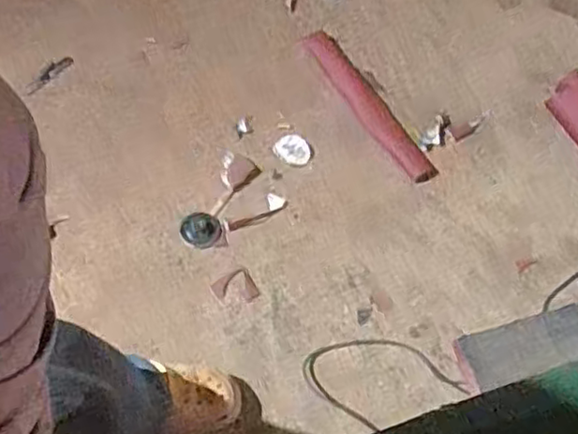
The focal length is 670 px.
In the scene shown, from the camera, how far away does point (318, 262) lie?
4.734ft

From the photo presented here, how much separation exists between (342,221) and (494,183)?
1.267ft

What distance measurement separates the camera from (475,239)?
4.953 ft

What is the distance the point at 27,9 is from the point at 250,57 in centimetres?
59.1

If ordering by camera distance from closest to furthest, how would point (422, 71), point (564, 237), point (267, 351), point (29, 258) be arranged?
point (29, 258) < point (267, 351) < point (564, 237) < point (422, 71)

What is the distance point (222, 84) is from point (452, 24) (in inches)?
25.54

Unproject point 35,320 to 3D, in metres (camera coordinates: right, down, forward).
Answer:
(-0.140, 0.057, 0.364)

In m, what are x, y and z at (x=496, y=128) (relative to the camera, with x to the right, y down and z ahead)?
(0.512, -0.217, 1.650)

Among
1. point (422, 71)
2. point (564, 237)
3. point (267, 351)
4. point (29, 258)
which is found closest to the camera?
point (29, 258)

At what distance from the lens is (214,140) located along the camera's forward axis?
1.62 m

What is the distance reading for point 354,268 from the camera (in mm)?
1443

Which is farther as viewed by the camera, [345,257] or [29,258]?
[345,257]

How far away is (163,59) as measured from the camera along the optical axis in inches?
68.35

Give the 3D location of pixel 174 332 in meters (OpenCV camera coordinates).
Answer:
(-0.234, 0.236, 1.362)

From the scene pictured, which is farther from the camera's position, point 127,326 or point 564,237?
point 564,237

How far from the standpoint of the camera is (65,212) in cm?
145.4

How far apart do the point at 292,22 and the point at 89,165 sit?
0.69m

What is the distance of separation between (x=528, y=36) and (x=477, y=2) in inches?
7.30

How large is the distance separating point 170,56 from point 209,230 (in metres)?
0.54

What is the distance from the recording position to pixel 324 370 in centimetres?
134.2

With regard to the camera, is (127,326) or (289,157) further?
(289,157)

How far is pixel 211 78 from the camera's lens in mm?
1718

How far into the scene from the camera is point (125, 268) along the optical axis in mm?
1423
